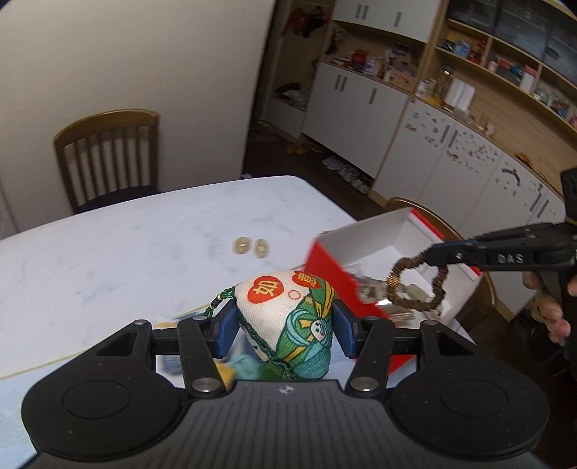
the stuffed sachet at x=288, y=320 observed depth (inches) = 4.9
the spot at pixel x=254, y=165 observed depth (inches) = 91.3
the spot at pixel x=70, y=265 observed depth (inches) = 14.0
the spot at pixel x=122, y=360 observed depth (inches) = 2.5
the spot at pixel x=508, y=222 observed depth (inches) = 54.8
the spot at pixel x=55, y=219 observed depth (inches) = 35.4
